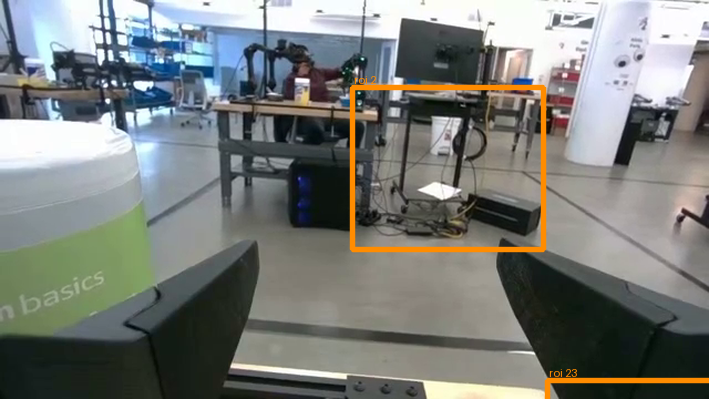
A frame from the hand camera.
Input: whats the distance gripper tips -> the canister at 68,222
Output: roughly 4.8 in
